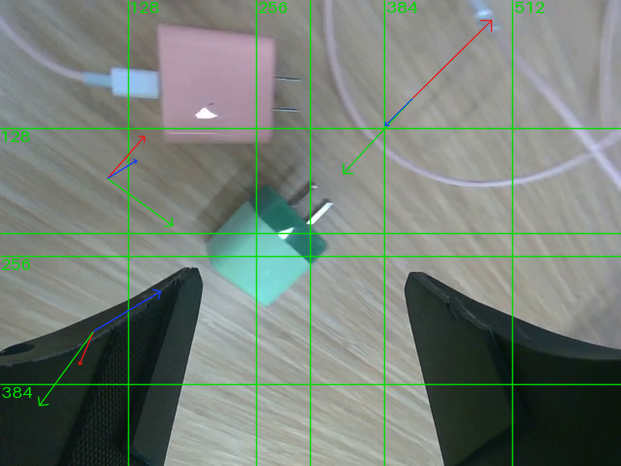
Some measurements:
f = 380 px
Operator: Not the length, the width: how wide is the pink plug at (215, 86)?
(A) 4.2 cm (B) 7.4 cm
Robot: (A)
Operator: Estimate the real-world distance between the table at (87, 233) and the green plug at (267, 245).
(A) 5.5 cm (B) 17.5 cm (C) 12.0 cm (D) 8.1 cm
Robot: (D)
